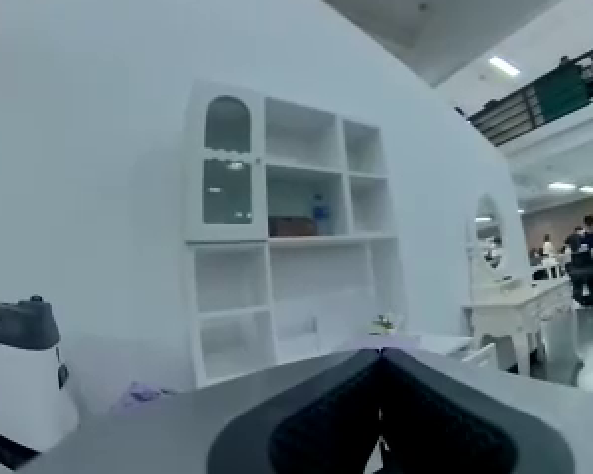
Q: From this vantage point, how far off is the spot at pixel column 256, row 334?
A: ~137 cm.
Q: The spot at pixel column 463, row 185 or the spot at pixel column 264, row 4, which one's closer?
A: The spot at pixel column 264, row 4.
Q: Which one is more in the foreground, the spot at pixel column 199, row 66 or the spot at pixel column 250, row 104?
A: The spot at pixel column 250, row 104.
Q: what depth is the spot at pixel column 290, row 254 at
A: ~158 cm.
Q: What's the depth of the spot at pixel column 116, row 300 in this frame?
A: ~128 cm.
